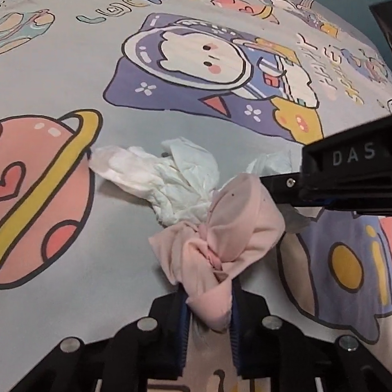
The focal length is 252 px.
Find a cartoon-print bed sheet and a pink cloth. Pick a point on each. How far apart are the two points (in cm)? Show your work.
Cartoon-print bed sheet: at (42, 223), depth ≈ 13.9 cm
Pink cloth: at (227, 239), depth ≈ 11.6 cm
Difference in the image plane ≈ 11.6 cm
Depth difference = 13.9 - 11.6 = 2.3 cm
Total distance = √(difference in the image plane² + depth difference²) = √(11.6² + 2.3²) = 11.8 cm
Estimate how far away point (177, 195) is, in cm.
15.4
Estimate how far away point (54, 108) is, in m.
0.181
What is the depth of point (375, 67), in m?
0.541
